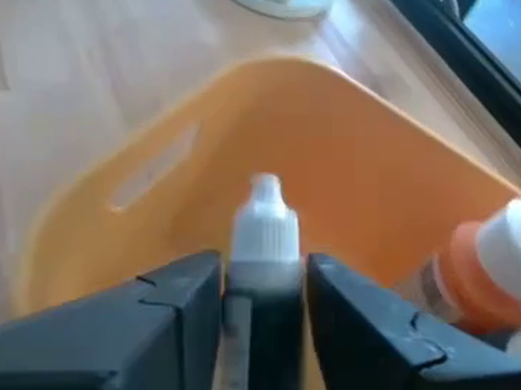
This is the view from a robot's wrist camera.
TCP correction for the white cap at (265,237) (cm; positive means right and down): -0.2, -1.1
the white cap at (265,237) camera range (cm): 10.1
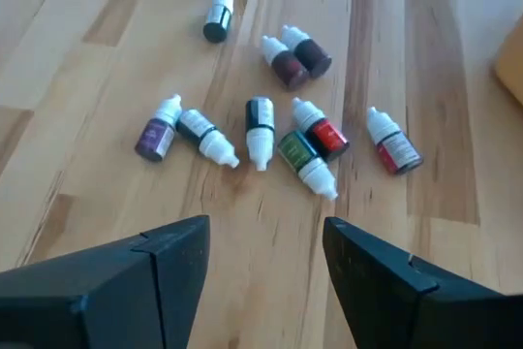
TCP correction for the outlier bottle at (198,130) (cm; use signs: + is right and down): -3.8, -1.2
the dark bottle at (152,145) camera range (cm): 19.6
